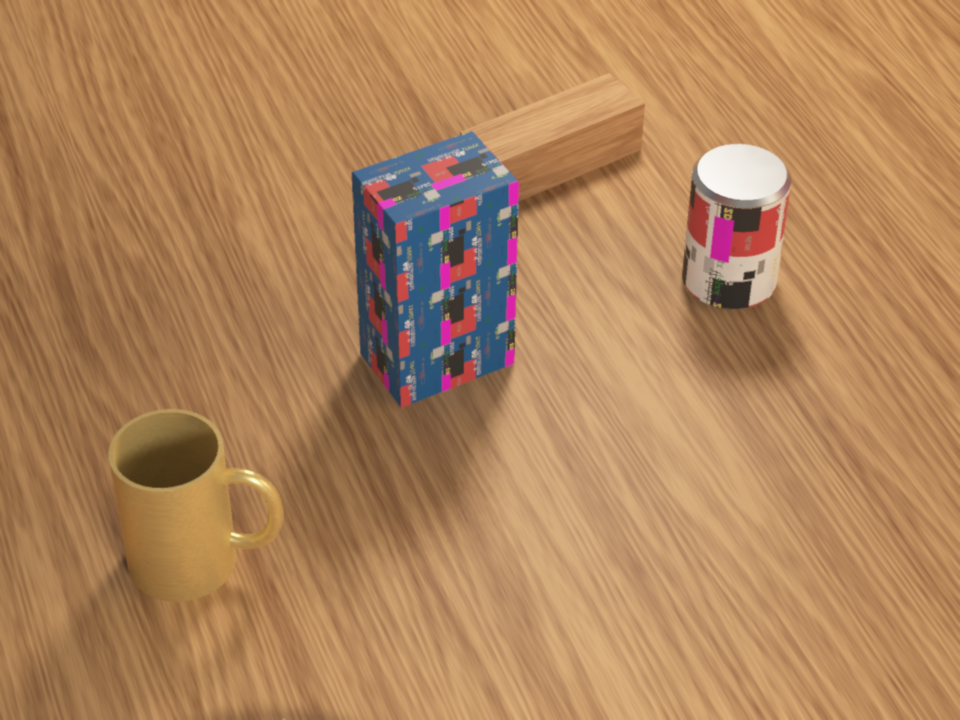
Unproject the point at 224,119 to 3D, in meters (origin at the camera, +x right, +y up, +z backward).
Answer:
(-0.219, 0.206, -1.724)

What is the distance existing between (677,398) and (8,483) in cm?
48.6

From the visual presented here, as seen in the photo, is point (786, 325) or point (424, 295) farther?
point (786, 325)

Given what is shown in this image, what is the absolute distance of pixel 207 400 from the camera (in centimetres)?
148.0

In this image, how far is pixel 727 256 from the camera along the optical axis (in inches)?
59.54

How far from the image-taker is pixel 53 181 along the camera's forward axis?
65.44 inches

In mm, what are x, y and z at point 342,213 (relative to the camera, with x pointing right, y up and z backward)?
(-112, 119, -1635)

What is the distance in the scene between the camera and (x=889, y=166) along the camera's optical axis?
1.683m

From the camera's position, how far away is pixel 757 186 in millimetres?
1489

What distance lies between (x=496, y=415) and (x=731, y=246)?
21.9 centimetres

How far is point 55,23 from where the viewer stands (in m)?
1.826

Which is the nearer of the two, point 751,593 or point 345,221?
point 751,593

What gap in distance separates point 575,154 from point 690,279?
168mm

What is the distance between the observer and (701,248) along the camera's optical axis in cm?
152.2

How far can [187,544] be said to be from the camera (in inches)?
51.44

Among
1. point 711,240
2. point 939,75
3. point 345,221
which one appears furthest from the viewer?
point 939,75

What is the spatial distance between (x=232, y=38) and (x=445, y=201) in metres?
0.515
